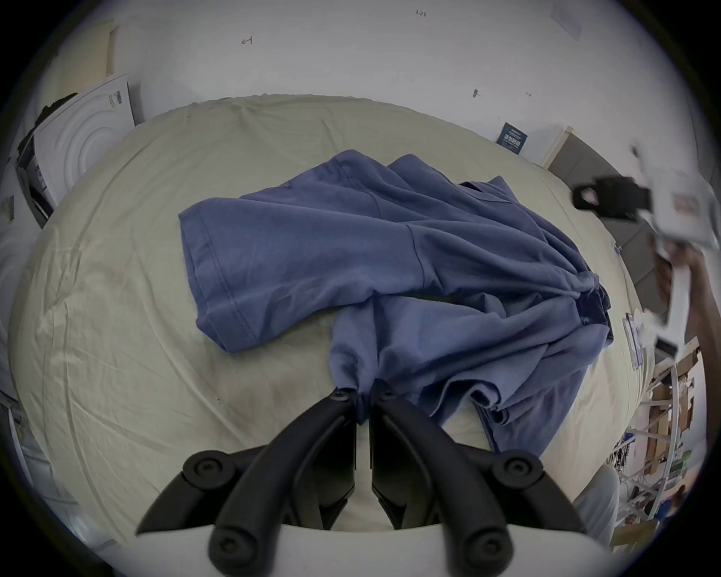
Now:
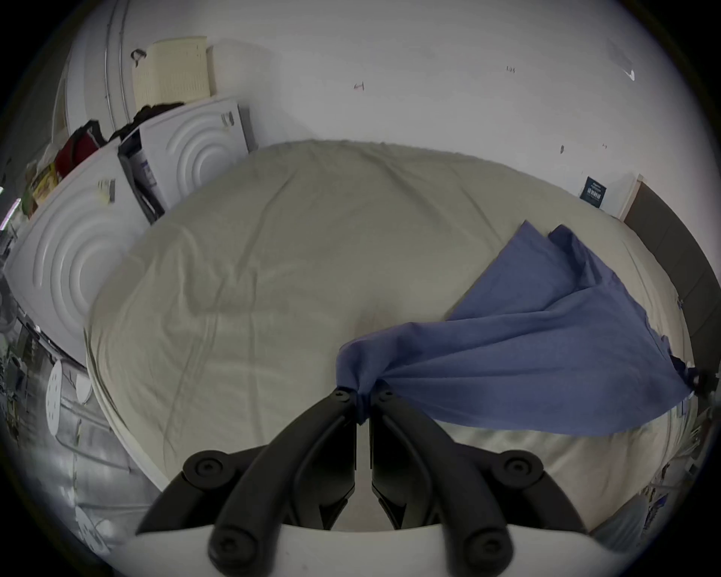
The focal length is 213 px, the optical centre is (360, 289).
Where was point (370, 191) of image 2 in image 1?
[204, 139]
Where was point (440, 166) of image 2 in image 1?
[312, 105]
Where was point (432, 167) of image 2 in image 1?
[299, 107]
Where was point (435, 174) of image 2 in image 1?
[297, 112]
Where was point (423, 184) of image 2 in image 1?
[271, 121]
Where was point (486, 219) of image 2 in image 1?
[335, 144]
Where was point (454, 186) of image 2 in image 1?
[314, 119]
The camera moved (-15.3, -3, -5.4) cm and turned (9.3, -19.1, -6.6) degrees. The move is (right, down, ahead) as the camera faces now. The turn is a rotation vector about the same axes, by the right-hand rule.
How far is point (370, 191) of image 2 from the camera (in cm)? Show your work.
In image 1: (204, 139)
Lens distortion: too large to triangulate
Estimated depth ≈ 38.7 cm
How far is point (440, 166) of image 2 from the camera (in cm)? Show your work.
In image 1: (312, 105)
Lens distortion: too large to triangulate
Estimated depth ≈ 50.6 cm
